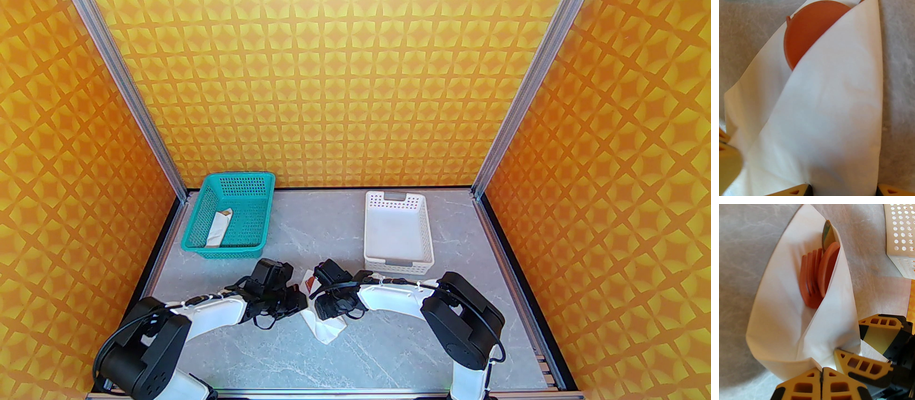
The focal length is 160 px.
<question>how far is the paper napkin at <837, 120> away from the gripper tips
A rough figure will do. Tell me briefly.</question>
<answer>Measured from the fingertips, the paper napkin at <837, 120> is 48 millimetres away.</answer>
